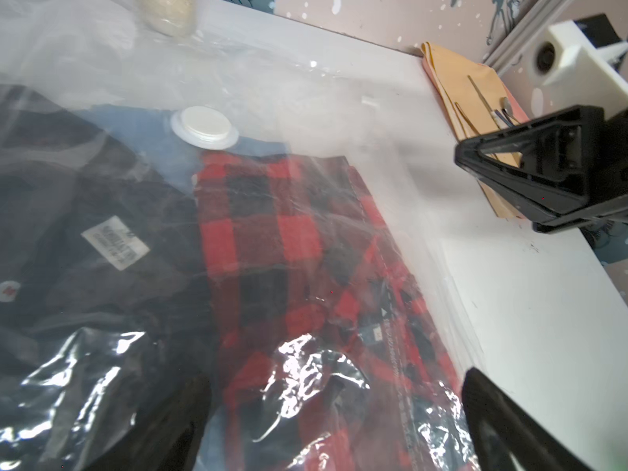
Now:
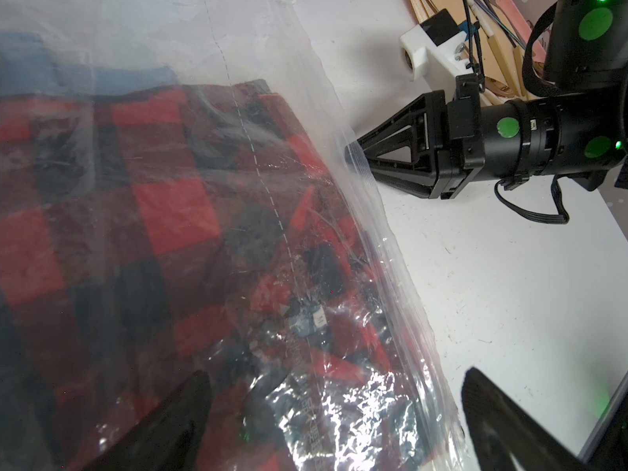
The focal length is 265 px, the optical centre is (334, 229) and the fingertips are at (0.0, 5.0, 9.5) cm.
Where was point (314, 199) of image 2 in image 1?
[378, 242]
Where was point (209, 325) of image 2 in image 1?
[308, 318]
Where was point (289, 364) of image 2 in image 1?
[358, 363]
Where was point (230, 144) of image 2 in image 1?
[326, 197]
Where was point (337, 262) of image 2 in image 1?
[392, 291]
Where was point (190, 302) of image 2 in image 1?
[299, 299]
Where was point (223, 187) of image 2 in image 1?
[322, 225]
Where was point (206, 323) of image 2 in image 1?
[306, 317]
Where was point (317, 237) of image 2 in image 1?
[380, 270]
